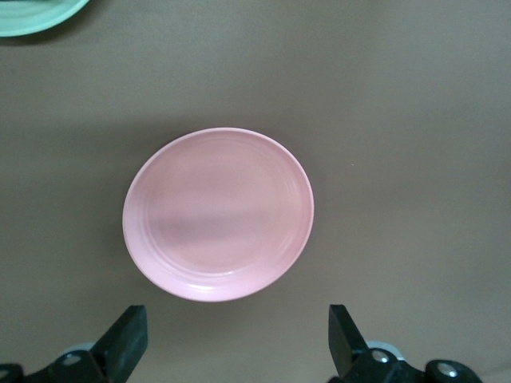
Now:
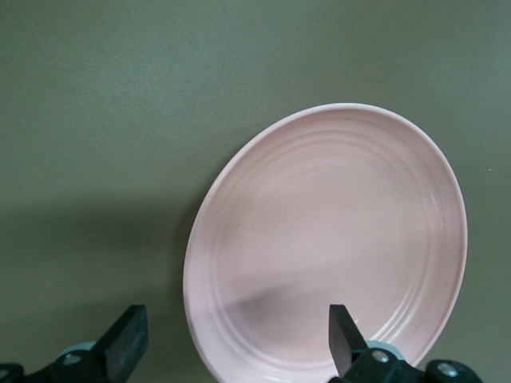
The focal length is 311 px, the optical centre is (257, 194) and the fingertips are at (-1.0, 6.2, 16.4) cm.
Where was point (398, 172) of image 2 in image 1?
[272, 166]
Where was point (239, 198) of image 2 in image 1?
[160, 175]
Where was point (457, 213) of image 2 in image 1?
[309, 197]
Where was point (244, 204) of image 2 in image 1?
[164, 178]
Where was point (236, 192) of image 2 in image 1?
[156, 173]
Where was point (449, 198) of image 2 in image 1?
[304, 187]
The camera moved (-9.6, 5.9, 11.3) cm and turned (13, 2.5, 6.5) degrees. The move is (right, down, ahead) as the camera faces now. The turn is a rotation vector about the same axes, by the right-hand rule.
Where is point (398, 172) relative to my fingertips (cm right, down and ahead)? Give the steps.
Same point in image 1: (272, 166)
Lens distortion: small
With the camera's turn undone = (272, 166) rotated by (-13, -2.5, -6.5) degrees = (259, 236)
Shift in x = 259 − 398 = -139 px
Pixels from centre = 259 − 257 = 2 px
Depth = (focal length × move right − pixels from centre × move ahead) ÷ shift = (311 × (-9.6) − 2 × 11.3) ÷ (-139) = (-2985.6 − 22.6) ÷ (-139) = -3008.2 ÷ (-139) = 21.6 cm
Right of the camera = (x − centre x) × depth ÷ focal length = (398 − 257) × 21.6 ÷ 311 = 9.8 cm
Down from the camera = (y − centre y) × depth ÷ focal length = (172 − 194) × 21.6 ÷ 311 = -1.5 cm
Offset = (right, down, depth) − fingertips = (9.8, -1.5, 21.6) − (-1.0, 6.2, 16.4) = (10.8, -7.7, 5.2) cm
Would the fingertips close on that exact spot? no
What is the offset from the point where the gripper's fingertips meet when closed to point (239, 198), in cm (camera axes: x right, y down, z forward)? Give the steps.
Same point in image 1: (160, 175)
Lens distortion: small
With the camera's turn undone = (160, 175) rotated by (-13, -2.5, -6.5) degrees = (146, 259)
Shift in x = 146 − 239 = -93 px
Pixels from centre = 146 − 257 = -111 px
Depth = (focal length × move right − pixels from centre × move ahead) ÷ shift = (311 × (-9.6) − (-111) × 11.3) ÷ (-93) = (-2985.6 − (-1254.3)) ÷ (-93) = -1731.3 ÷ (-93) = 18.6 cm
Right of the camera = (x − centre x) × depth ÷ focal length = (239 − 257) × 18.6 ÷ 311 = -1.1 cm
Down from the camera = (y − centre y) × depth ÷ focal length = (198 − 194) × 18.6 ÷ 311 = 0.2 cm
Offset = (right, down, depth) − fingertips = (-1.1, 0.2, 18.6) − (-1.0, 6.2, 16.4) = (-0.1, -6.0, 2.2) cm
Would the fingertips close on that exact spot? no
